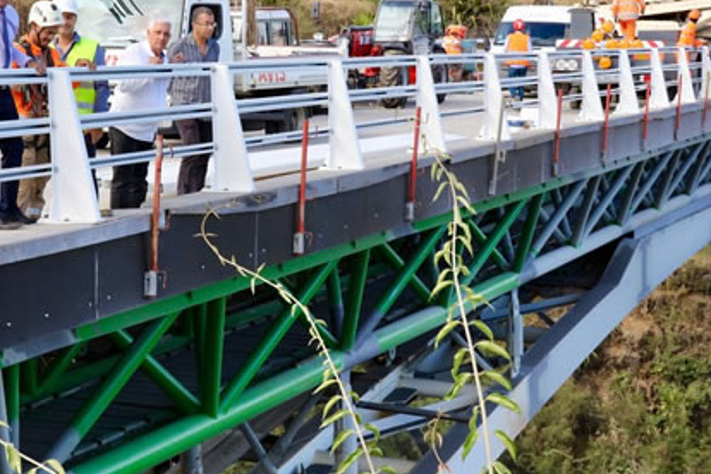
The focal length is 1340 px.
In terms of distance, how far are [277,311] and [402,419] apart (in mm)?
3456

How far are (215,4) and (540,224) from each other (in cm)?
430

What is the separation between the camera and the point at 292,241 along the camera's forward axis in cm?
764

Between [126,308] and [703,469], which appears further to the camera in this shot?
[703,469]

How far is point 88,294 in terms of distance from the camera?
5.88 m

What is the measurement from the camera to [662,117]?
52.9 feet

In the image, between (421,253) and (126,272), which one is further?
(421,253)

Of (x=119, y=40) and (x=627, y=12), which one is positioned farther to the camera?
(x=627, y=12)

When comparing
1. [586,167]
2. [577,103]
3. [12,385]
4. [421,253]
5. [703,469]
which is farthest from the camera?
[703,469]

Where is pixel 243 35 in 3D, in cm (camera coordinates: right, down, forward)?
(-150, -270, 1775)

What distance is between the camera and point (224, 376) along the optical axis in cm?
844

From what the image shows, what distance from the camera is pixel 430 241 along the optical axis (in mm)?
8913

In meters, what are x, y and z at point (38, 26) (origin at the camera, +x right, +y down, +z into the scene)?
(-1.80, -1.20, 7.49)

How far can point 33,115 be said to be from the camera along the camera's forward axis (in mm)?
7352

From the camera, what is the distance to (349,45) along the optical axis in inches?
1002

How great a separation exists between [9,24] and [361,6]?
3942 cm

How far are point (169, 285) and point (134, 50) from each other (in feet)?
8.94

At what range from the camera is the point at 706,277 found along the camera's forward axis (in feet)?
126

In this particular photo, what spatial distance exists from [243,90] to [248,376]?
9.88 meters

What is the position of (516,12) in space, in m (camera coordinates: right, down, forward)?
(3.28, -4.60, 27.62)

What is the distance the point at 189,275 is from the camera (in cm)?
667

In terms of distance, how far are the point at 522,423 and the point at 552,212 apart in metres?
2.63

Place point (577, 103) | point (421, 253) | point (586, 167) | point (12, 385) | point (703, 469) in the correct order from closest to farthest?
point (12, 385), point (421, 253), point (586, 167), point (577, 103), point (703, 469)
